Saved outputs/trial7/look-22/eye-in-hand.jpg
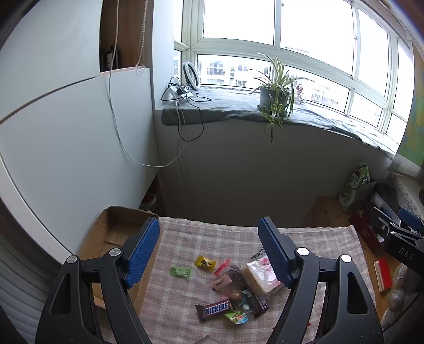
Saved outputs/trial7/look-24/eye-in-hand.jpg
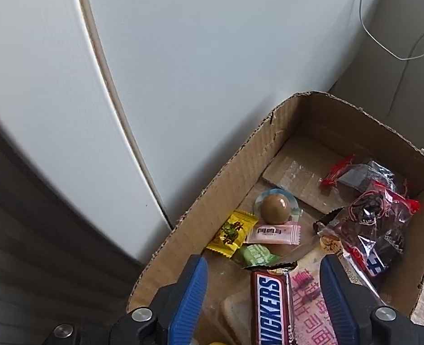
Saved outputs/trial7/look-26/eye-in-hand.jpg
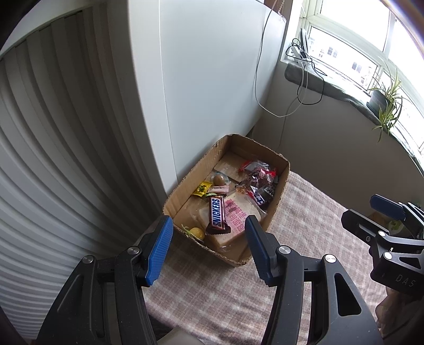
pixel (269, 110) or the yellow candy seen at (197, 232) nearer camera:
The yellow candy seen at (197, 232)
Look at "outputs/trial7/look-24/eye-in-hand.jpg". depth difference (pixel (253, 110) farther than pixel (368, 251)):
6 centimetres
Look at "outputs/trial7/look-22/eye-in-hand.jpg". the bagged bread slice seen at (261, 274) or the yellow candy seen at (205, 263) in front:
The bagged bread slice
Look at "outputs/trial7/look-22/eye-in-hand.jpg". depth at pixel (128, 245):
8 centimetres
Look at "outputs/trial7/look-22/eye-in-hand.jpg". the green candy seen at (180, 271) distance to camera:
32 centimetres
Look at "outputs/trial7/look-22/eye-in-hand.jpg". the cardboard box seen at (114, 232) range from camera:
38 centimetres
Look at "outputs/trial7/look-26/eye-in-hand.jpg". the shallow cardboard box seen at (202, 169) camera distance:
35 centimetres
